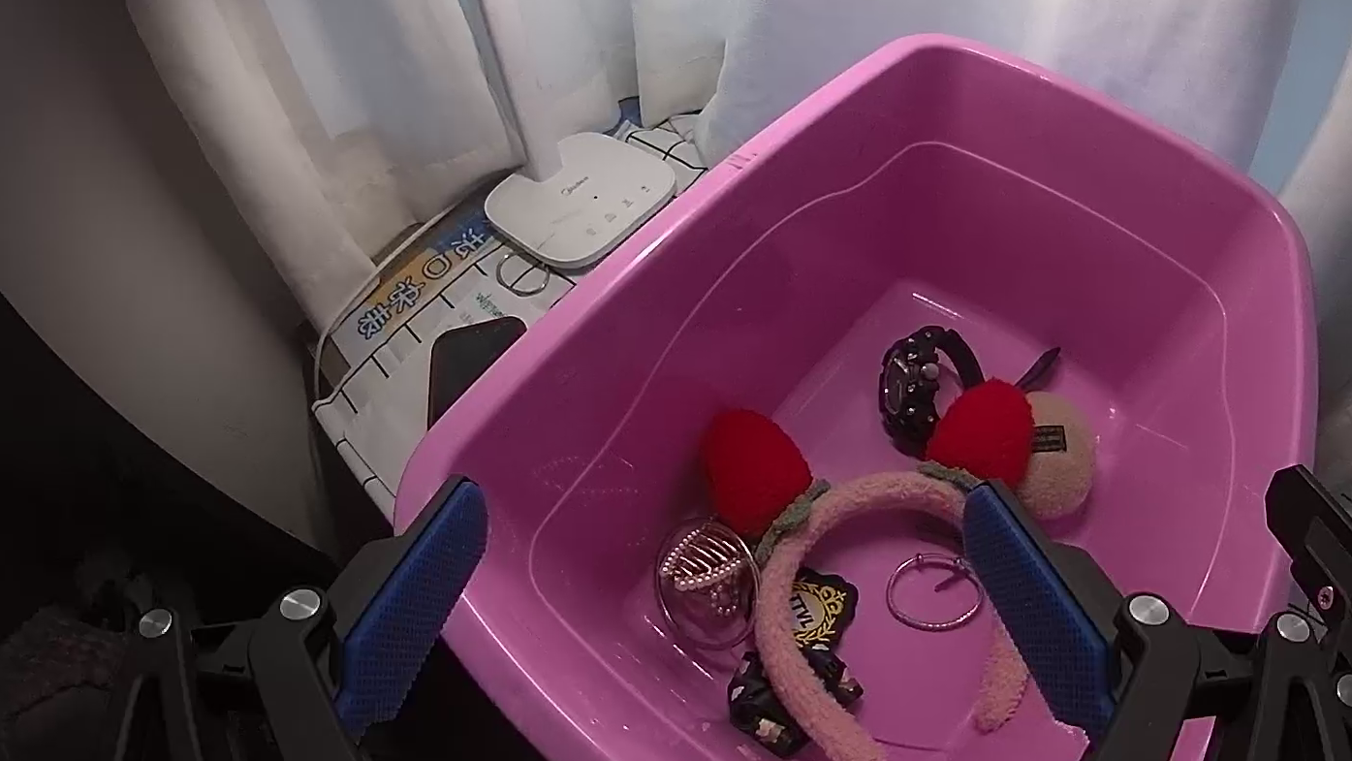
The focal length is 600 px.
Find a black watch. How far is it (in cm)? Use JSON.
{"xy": [908, 387], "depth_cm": 31.9}
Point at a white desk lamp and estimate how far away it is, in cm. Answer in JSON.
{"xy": [580, 200], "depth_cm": 48.1}
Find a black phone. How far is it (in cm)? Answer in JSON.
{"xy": [463, 358], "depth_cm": 40.3}
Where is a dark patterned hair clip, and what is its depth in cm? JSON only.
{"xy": [771, 707], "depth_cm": 23.9}
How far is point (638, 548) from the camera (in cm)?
28.5
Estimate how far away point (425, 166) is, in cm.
45.9
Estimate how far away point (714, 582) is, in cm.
25.0
